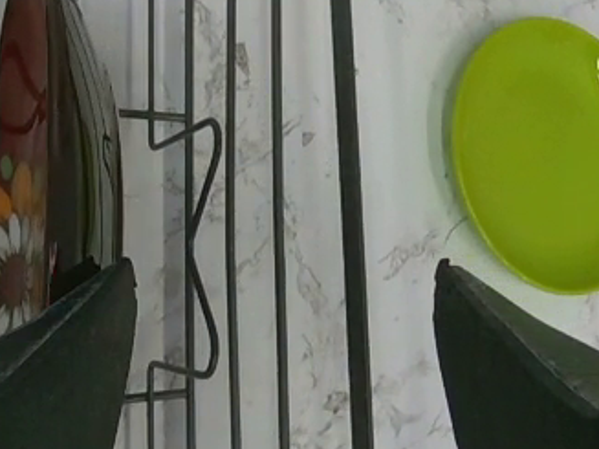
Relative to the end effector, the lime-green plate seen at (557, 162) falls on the right.
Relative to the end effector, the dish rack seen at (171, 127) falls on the left.
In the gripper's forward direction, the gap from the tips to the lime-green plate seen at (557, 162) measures 18.4 cm.
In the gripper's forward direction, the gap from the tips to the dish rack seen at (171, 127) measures 13.8 cm.
